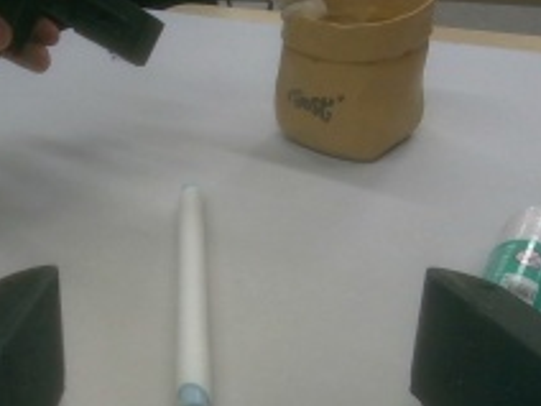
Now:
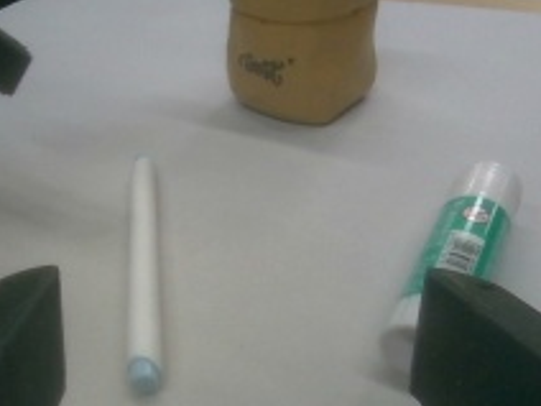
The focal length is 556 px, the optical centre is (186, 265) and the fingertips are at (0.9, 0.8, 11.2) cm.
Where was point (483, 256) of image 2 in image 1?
[537, 301]
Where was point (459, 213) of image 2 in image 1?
[512, 256]
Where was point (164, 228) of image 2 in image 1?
[212, 257]
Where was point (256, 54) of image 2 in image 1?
[306, 91]
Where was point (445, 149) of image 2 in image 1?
[492, 190]
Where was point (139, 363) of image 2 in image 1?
[188, 390]
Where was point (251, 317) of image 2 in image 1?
[298, 349]
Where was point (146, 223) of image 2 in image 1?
[195, 251]
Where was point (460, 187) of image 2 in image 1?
[512, 231]
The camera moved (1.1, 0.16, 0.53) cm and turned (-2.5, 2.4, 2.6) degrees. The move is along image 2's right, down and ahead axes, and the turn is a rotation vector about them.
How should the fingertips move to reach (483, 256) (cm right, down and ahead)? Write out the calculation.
Match in image 1: (537, 301)
Lens distortion: small
Corrected for the turn = (537, 301) rotated by (2.5, -2.4, -2.6) degrees = (506, 261)
Disparity in x = 506 - 483 = 23 px
Pixels from centre = 506 - 186 = 320 px
Depth = (focal length * move right - pixels from centre * move ahead) / disparity = (556 * 1.1 - 320 * 0.53) / 23 = (611.6 - 169.6) / 23 = 442 / 23 = 19.2 cm
Right of the camera = (x - centre x) * depth / focal length = (483 - 186) * 19.2 / 556 = 10.3 cm
Down from the camera = (y - centre y) * depth / focal length = (256 - 265) * 19.2 / 556 = -0.3 cm
Offset = (right, down, depth) - fingertips = (10.3, -0.3, 19.2) - (0.9, 0.8, 11.2) = (9.4, -1.1, 8.0) cm
Would closing now pinch that exact spot? no
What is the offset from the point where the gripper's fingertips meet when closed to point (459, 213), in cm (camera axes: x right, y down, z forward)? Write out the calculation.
Match in image 1: (512, 256)
Lens distortion: small
Corrected for the turn = (512, 256) rotated by (2.5, -2.4, -2.6) degrees = (481, 218)
Disparity in x = 481 - 459 = 22 px
Pixels from centre = 481 - 186 = 295 px
Depth = (focal length * move right - pixels from centre * move ahead) / disparity = (556 * 1.1 - 295 * 0.53) / 22 = (611.6 - 156.35) / 22 = 455.25 / 22 = 20.7 cm
Right of the camera = (x - centre x) * depth / focal length = (459 - 186) * 20.7 / 556 = 10.2 cm
Down from the camera = (y - centre y) * depth / focal length = (213 - 265) * 20.7 / 556 = -1.9 cm
Offset = (right, down, depth) - fingertips = (10.2, -1.9, 20.7) - (0.9, 0.8, 11.2) = (9.3, -2.7, 9.5) cm
Would closing now pinch that exact spot? no
